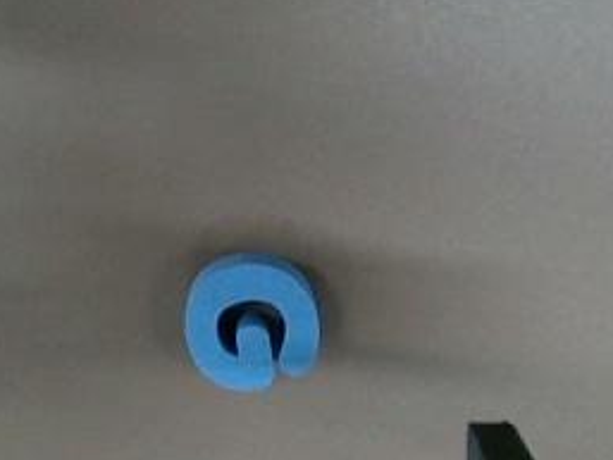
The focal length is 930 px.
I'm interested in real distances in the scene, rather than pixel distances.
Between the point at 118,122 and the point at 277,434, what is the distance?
0.287 ft

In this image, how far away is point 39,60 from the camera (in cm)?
20.5

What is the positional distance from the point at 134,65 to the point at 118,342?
0.069 metres

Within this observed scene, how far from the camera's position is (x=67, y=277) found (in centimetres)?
22.4

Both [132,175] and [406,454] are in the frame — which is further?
[406,454]

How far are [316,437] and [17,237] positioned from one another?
8.8 centimetres

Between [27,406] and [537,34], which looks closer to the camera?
[537,34]

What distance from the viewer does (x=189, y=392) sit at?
9.21 inches

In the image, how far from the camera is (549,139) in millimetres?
215

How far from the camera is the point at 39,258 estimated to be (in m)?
0.222

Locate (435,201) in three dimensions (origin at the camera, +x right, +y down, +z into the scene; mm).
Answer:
(30, -7, 219)

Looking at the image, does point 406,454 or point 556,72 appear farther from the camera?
point 406,454

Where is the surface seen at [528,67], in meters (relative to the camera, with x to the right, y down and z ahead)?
(0.050, -0.037, 0.209)

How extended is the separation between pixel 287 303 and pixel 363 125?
45mm

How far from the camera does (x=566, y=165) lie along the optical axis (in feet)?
0.711

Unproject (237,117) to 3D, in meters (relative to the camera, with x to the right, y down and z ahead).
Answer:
(-0.016, -0.026, 0.212)

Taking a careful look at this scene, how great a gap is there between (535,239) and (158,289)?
9.0 centimetres

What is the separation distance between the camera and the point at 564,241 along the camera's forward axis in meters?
0.223

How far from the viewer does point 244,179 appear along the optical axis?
217 millimetres

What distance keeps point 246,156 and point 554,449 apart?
106mm

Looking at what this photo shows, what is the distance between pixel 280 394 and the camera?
23.5 cm
